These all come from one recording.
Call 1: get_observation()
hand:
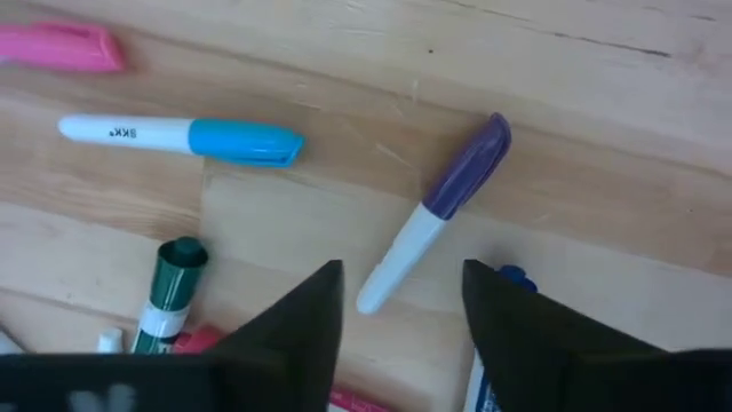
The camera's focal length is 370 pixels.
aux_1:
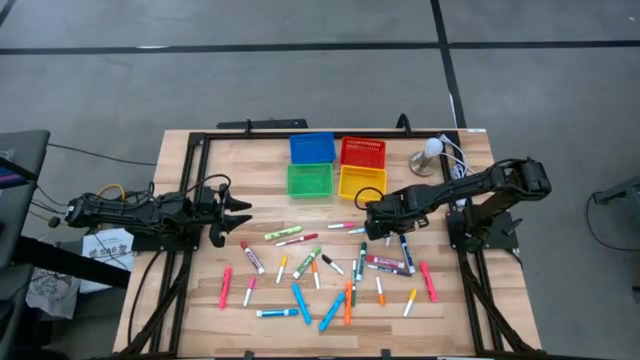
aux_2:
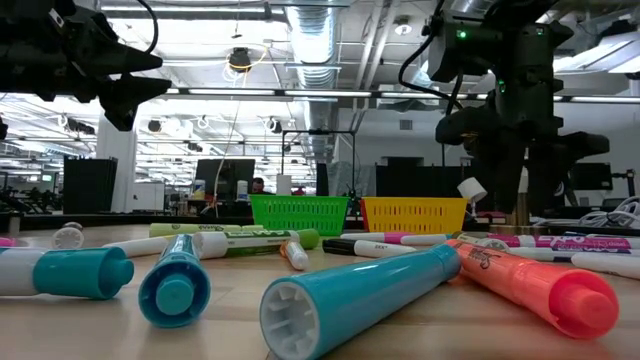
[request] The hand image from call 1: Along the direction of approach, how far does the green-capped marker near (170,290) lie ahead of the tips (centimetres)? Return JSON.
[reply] {"answer_cm": 2.6}
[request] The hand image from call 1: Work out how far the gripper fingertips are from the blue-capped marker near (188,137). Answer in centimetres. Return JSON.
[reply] {"answer_cm": 8.5}
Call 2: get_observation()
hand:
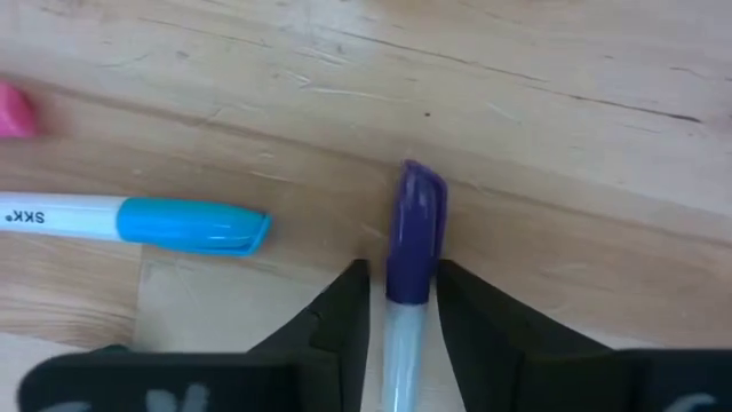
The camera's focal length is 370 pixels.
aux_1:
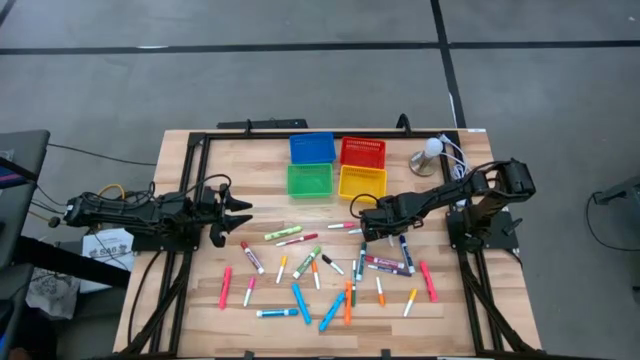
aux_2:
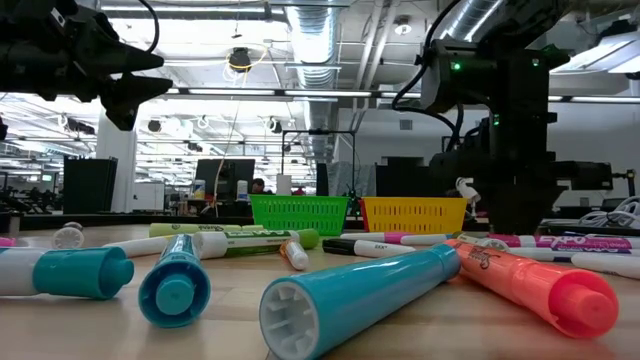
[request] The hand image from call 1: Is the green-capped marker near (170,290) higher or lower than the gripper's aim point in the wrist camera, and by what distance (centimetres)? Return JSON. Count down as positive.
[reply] {"down_cm": 2.4}
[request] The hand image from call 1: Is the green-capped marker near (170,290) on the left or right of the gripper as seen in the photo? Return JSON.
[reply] {"answer": "left"}
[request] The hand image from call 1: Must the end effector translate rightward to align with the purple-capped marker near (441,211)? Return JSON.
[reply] {"answer": true}
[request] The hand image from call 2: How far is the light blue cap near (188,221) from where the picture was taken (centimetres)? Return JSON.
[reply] {"answer_cm": 9.7}
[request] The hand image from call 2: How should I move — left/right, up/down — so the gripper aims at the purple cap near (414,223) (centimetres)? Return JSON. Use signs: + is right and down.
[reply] {"right_cm": 0.2, "down_cm": -1.8}
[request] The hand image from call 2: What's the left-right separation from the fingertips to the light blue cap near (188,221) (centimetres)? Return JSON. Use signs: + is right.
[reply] {"right_cm": -5.7}
